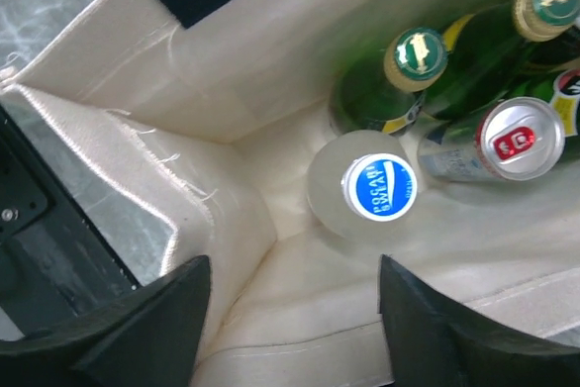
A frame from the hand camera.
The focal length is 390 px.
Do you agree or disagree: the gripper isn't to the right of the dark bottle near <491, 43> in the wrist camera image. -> agree
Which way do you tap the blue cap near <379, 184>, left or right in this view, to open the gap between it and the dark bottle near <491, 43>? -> left
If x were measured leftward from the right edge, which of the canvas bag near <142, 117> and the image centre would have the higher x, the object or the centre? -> the object
